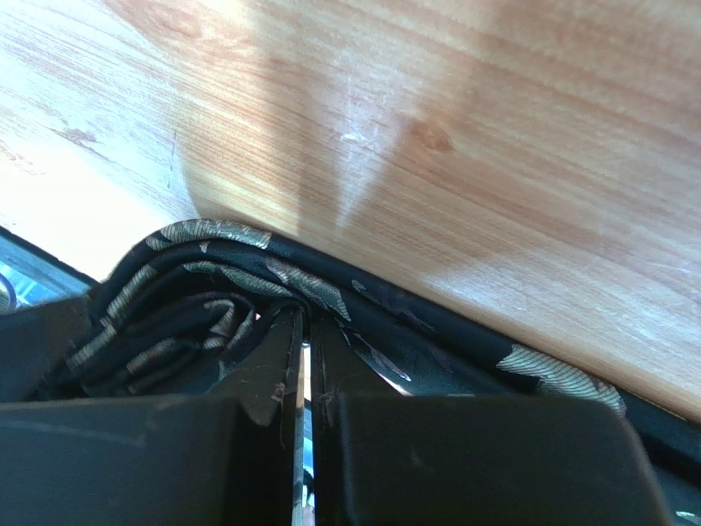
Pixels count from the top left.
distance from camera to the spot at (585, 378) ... 11 cm
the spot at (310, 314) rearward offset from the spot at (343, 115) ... 5 cm
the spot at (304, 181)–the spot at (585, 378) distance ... 8 cm
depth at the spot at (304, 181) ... 10 cm
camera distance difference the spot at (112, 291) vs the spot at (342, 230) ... 3 cm
